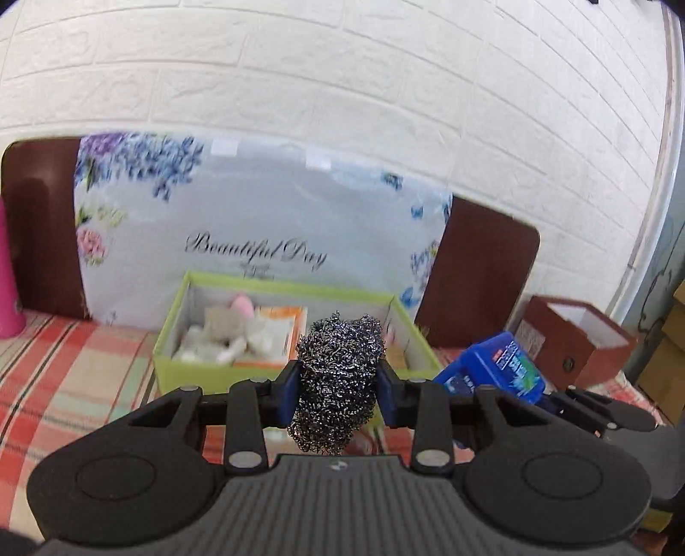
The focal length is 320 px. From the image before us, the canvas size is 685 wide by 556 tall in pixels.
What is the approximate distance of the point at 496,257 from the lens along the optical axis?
0.46 meters

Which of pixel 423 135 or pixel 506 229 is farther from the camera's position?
pixel 506 229

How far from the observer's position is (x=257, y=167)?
12.78 inches

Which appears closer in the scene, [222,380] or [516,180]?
[222,380]

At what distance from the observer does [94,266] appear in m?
0.32

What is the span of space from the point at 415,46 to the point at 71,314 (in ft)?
1.96

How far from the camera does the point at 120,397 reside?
26.6 centimetres

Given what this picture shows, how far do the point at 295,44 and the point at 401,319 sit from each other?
0.36 meters

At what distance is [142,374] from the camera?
0.30 metres

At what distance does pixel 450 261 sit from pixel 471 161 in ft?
0.49

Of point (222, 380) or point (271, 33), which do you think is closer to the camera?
point (222, 380)

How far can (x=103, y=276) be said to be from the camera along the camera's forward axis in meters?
0.33

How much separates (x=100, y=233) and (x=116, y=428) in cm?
35.3

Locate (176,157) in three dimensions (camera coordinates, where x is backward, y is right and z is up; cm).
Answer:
(-29.5, -17.8, 14.5)

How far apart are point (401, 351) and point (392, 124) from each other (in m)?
0.28

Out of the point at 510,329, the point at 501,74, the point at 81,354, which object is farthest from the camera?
the point at 510,329

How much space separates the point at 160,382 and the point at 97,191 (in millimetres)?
237

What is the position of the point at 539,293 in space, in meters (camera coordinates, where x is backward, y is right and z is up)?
(-0.557, 0.409, -0.008)

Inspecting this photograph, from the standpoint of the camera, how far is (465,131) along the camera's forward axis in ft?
1.23

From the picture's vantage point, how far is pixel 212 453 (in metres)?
0.25

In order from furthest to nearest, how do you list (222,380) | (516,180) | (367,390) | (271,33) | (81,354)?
(516,180)
(81,354)
(271,33)
(222,380)
(367,390)

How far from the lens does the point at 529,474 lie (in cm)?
4.8

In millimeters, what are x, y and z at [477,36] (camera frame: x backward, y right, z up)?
(-307, 194, 354)
